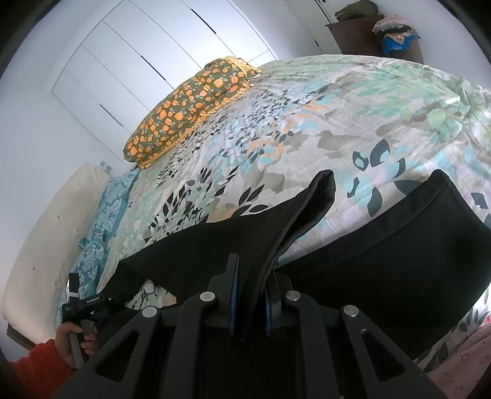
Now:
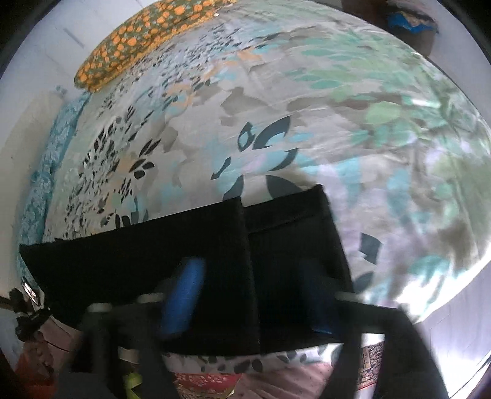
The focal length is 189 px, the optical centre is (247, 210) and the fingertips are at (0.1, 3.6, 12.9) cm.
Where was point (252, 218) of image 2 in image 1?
[405, 211]
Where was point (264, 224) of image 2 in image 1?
[416, 211]
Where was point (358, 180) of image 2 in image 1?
[450, 164]
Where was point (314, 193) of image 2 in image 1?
[438, 176]
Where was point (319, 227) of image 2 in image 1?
[451, 196]
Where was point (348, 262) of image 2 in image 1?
[475, 214]
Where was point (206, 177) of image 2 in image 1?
[342, 198]
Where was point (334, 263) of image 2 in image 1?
[470, 216]
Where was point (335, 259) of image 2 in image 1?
[469, 213]
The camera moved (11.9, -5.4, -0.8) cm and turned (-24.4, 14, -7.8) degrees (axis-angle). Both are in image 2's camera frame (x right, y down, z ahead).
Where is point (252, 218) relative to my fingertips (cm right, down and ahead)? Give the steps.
Same point in image 1: (405, 211)
Lens distortion: too large to triangulate
Estimated depth ≈ 17.2 cm
Right of the camera = (x - centre x) · depth / focal length = (252 - 247) · 17.2 / 189 = 0.5 cm
Down from the camera = (y - centre y) · depth / focal length = (218 - 210) · 17.2 / 189 = 0.7 cm
From the fingertips = (right, down, depth) - fingertips = (0.5, 0.7, 17.2) - (0.1, 3.6, 12.9) = (0.4, -2.9, 4.3) cm
Between the fingers? no
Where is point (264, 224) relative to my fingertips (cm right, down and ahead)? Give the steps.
Same point in image 1: (416, 211)
Lens distortion: too large to triangulate
Estimated depth ≈ 16.5 cm
Right of the camera = (x - centre x) · depth / focal length = (264 - 247) · 16.5 / 189 = 1.5 cm
Down from the camera = (y - centre y) · depth / focal length = (224 - 210) · 16.5 / 189 = 1.2 cm
From the fingertips = (right, down, depth) - fingertips = (1.5, 1.2, 16.5) - (0.1, 3.6, 12.9) = (1.4, -2.4, 3.6) cm
Between the fingers? no
